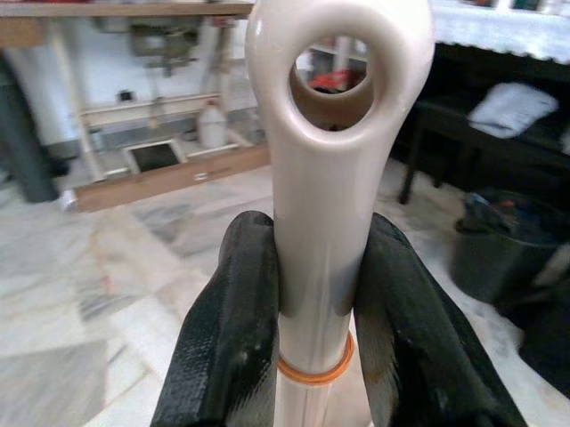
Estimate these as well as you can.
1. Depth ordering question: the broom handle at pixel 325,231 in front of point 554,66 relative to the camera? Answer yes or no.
Yes
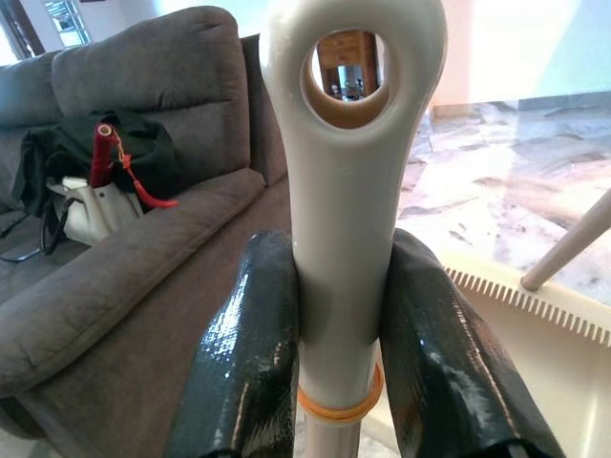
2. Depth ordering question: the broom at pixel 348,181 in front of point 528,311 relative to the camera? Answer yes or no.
Yes
